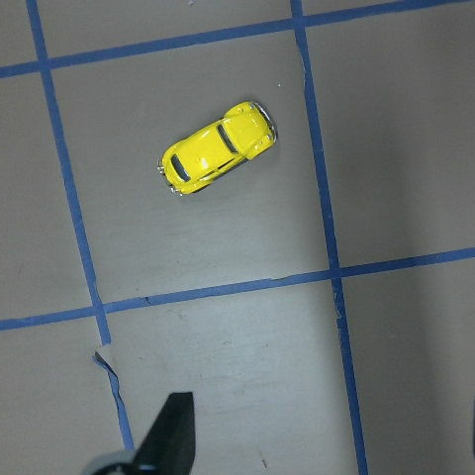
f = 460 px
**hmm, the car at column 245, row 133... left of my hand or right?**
left

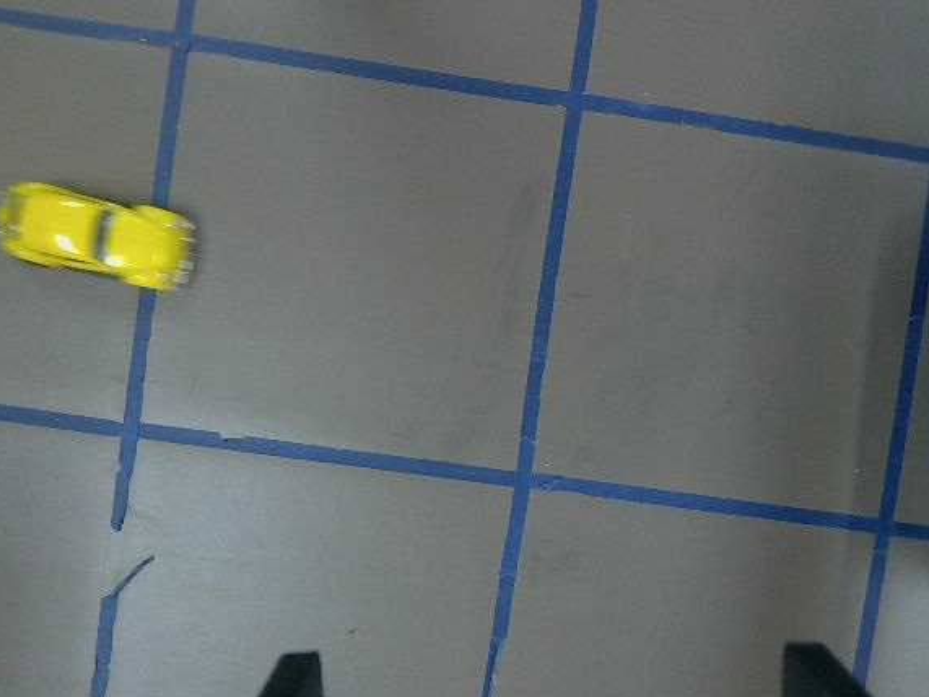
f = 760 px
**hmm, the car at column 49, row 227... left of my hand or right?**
left

